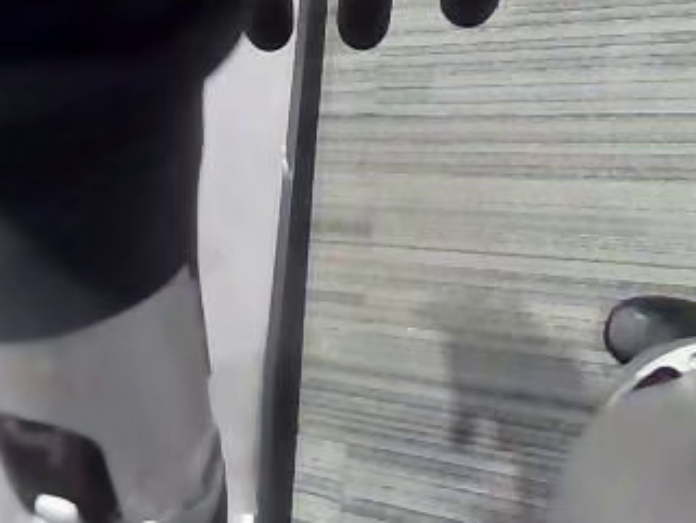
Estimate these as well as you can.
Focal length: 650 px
Prompt: Where along the depth axis is pixel [690, 198], counting from the camera (mm)? Roughly is fine.
Response: about 581 millimeters

Prompt: Tell me if pixel [348, 222] is nearer to the camera than 300 millimeters.
Response: no

Prompt: How far does pixel [491, 317] lie from the point of view of this shot (mm)? Roughly is fine.
Response: about 630 millimeters

Prompt: Estimate the camera's range to pixel [317, 270]. [mm] Roughly is fine.
Response: about 700 millimeters

Prompt: What's the z-distance of pixel [196, 81] from the camera (mm)? Roughly is fine.
Response: about 60 millimeters

Prompt: How far does the camera sit from pixel [551, 83] (mm)? Roughly is fine.
Response: about 624 millimeters

Prompt: Next, the distance between pixel [491, 317] and pixel [198, 404]. [mm] Roughly is fine.
Response: about 564 millimeters

